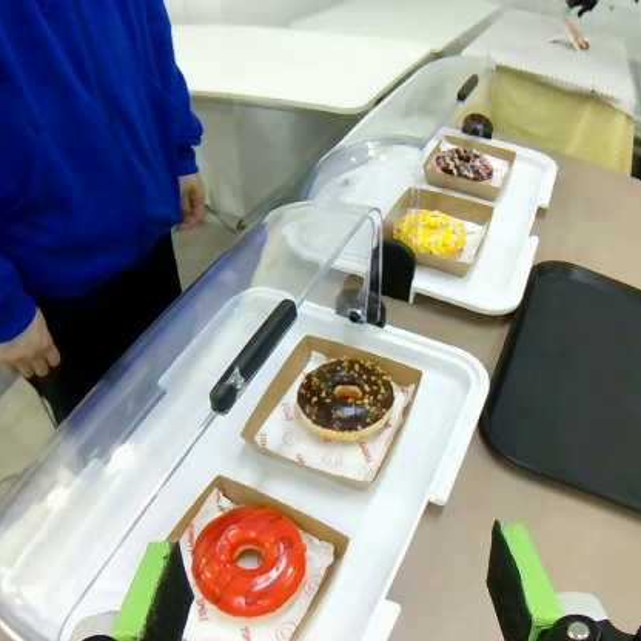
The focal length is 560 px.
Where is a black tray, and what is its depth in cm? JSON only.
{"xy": [597, 407], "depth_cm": 54.6}
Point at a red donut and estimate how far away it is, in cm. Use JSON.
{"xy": [244, 592], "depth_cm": 39.9}
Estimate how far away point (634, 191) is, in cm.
84.0
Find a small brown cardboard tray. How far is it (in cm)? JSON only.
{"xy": [402, 373], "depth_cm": 55.8}
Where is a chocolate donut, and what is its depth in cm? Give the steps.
Location: (347, 393)
Endpoints: (298, 399), (393, 399)
Size in pixels = 393 − 298 = 95 px
Real size ≈ 9.1 cm
Depth = focal length × real size ÷ size in pixels = 560 × 9.1 ÷ 95 = 53.6 cm
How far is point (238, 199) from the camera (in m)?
1.930
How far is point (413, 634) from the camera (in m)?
0.409
